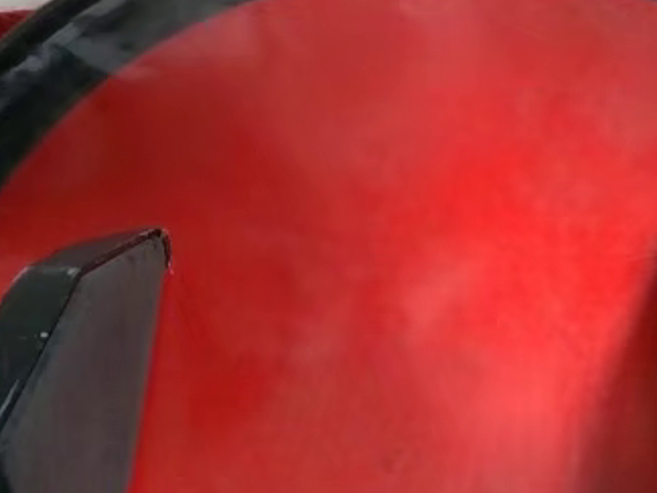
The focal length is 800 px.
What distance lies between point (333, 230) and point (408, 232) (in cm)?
1.0

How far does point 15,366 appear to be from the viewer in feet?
0.221

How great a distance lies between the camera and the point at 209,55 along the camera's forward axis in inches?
4.86

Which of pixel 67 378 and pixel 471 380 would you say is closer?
pixel 67 378

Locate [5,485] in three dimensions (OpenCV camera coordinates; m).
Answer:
(-0.024, 0.018, 0.062)

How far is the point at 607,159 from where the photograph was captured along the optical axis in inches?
4.56

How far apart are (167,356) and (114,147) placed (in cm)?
3.3

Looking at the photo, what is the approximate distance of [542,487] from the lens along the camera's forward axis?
9.7 centimetres

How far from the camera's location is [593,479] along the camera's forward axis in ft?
0.319

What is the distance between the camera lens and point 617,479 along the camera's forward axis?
0.097 meters

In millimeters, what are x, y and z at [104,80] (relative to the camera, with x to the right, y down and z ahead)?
(-34, -25, 121)

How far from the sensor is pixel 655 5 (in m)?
0.127

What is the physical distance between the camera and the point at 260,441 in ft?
0.328

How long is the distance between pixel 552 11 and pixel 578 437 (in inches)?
2.69

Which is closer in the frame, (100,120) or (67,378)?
(67,378)

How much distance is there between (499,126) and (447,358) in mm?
37

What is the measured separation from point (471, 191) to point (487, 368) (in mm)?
26

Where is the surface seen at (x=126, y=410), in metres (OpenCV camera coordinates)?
(-0.023, 0.018, 0.092)

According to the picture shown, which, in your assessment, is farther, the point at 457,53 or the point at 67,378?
the point at 457,53

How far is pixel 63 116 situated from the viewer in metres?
0.119

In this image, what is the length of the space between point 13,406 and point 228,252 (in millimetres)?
49
